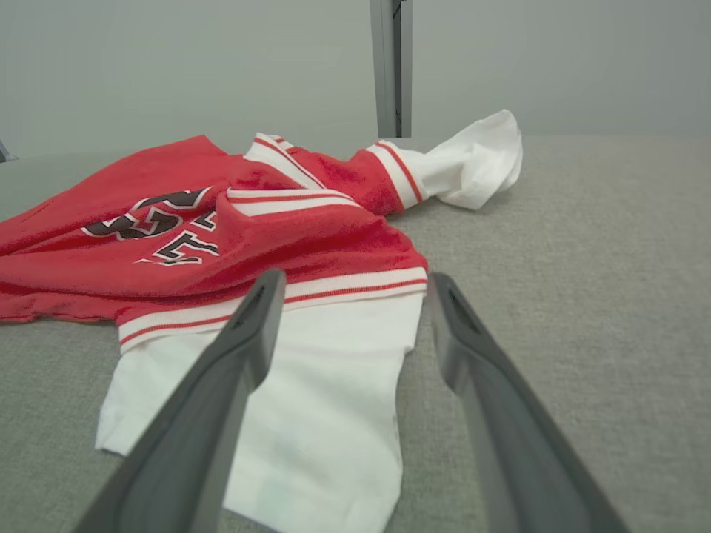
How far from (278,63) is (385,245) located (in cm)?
57.5

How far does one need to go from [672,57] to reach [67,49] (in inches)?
42.38

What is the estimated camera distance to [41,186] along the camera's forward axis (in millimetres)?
393

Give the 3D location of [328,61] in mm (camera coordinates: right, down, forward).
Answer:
(-46, -356, 624)

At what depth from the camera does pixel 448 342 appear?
0.086m

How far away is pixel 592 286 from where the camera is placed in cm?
18.9

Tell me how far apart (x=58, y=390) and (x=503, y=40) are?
67.7cm

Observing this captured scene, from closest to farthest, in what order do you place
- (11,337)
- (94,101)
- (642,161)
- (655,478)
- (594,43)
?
1. (655,478)
2. (11,337)
3. (642,161)
4. (594,43)
5. (94,101)

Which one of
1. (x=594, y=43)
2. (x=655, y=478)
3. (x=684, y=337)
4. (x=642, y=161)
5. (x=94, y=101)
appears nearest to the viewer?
(x=655, y=478)

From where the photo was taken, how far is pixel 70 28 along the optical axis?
673mm

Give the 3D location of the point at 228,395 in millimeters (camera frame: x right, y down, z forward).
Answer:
(-25, 25, 71)

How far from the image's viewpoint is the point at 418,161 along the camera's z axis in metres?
0.241

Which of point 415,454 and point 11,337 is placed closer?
point 415,454

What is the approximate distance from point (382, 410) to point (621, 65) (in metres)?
0.666

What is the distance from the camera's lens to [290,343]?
17.5 cm

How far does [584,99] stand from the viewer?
1.884ft

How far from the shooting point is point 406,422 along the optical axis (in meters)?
0.148

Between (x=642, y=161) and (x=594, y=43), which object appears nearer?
(x=642, y=161)

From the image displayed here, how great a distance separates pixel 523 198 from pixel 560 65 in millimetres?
447

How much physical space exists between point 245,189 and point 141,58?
0.680 meters

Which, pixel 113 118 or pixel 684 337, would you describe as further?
pixel 113 118

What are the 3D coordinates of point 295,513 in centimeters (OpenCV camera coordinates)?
(-2.1, 8.7, 12.8)

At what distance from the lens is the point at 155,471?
57 mm
